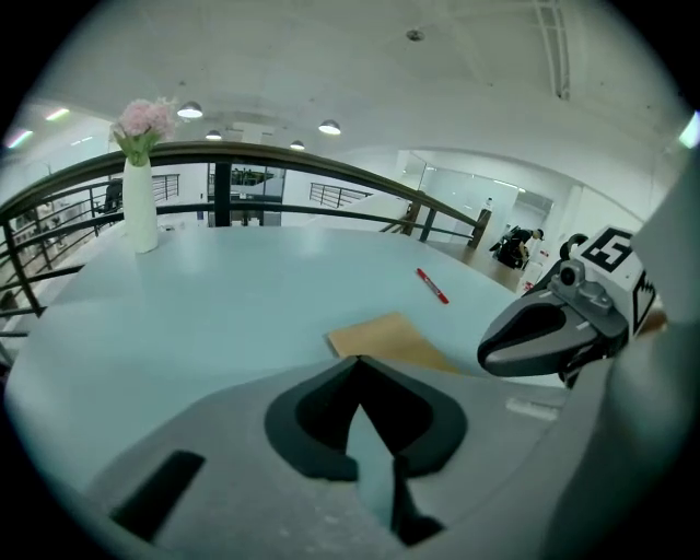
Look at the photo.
Input: The point at 289,282 vs the point at 347,128, which is nearer the lens?
Output: The point at 289,282.
Input: Tell me the distance from the camera to the point at 233,197. [meters]
Output: Roughly 4.87 m.
Input: Report the depth value at the point at 325,324. [meters]
Output: Roughly 0.20 m.
Input: how far apart the point at 371,290 and the point at 233,197
[meters]
Output: Roughly 7.06 m.
Input: depth check: the point at 345,130 vs the point at 371,290, which is farther
Output: The point at 345,130.
Input: From the camera, how far is the point at 406,161 in meters?
Output: Roughly 3.62 m.
